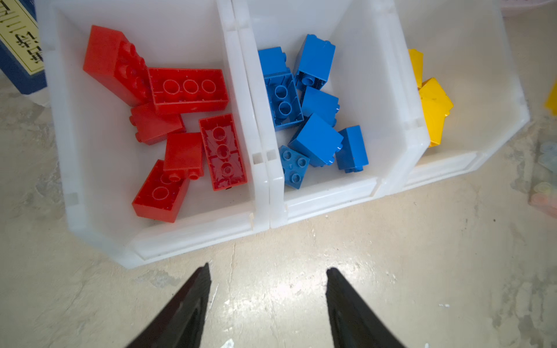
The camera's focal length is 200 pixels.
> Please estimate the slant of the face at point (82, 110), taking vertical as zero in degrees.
Roughly 6 deg
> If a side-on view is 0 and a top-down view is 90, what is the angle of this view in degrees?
Roughly 79 deg
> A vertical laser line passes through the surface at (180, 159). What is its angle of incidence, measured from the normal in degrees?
Roughly 26 deg
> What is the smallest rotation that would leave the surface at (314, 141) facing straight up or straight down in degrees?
Roughly 1 deg
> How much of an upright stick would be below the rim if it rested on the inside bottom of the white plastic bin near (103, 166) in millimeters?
Roughly 73 millimetres
